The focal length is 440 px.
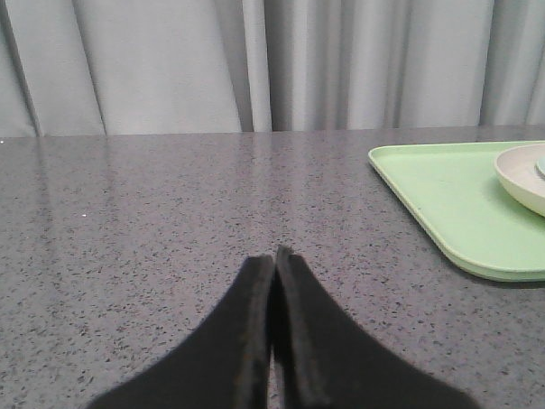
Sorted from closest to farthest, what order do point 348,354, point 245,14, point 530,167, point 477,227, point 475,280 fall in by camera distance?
point 348,354, point 475,280, point 477,227, point 530,167, point 245,14

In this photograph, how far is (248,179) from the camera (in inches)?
18.18

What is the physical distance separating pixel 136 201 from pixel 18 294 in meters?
0.147

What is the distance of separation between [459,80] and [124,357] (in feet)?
1.940

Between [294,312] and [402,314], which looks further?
[402,314]

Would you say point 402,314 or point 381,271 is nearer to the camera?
point 402,314

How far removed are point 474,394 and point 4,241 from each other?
1.096 ft

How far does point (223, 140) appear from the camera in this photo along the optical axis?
1.972 ft

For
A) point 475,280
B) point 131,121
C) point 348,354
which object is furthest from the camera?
point 131,121

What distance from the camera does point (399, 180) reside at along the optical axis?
17.54 inches

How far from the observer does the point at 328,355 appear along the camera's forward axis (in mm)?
71

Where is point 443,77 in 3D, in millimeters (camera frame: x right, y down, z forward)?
(248, -184, 636)

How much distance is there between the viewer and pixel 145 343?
0.239 m

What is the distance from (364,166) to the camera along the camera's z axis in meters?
0.493

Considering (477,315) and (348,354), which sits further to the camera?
(477,315)

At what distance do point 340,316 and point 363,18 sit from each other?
0.590m

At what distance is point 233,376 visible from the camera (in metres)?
0.065

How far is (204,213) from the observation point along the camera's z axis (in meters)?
0.387

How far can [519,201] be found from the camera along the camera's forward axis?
363 millimetres

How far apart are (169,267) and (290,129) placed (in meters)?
0.406

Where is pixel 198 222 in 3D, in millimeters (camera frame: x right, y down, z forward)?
(-61, 15, 370)

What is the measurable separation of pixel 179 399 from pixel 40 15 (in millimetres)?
637

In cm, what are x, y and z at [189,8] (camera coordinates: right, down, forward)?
(-10.9, -25.7, 57.3)
